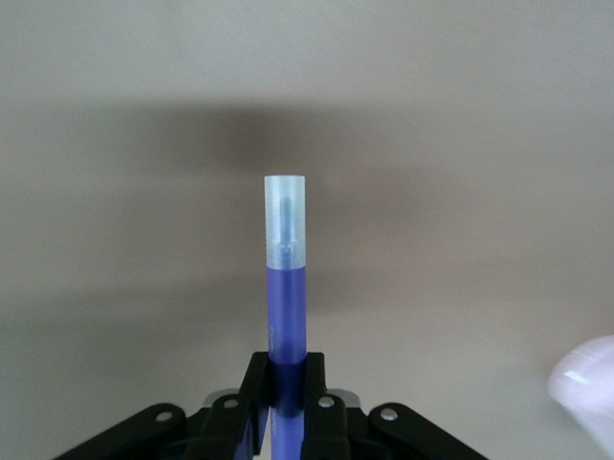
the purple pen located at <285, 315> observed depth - 5.7 in
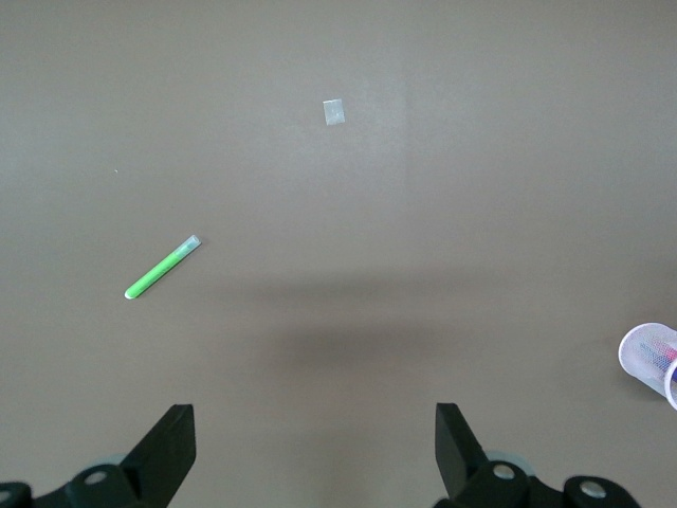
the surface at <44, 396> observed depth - 24.1 in
